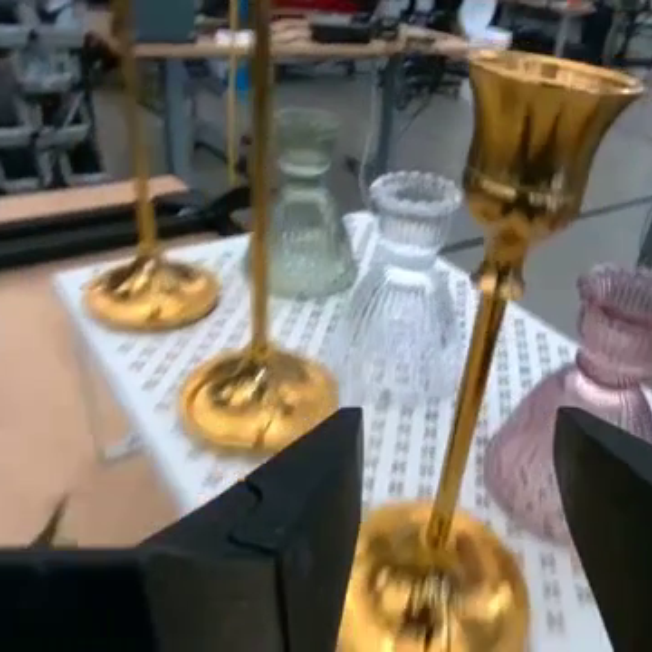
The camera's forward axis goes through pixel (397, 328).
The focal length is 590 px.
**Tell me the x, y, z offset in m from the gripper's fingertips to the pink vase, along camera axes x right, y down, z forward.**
(0.070, -0.025, 0.086)

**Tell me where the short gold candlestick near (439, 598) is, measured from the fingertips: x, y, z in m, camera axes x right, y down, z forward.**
(0.002, 0.062, 0.067)

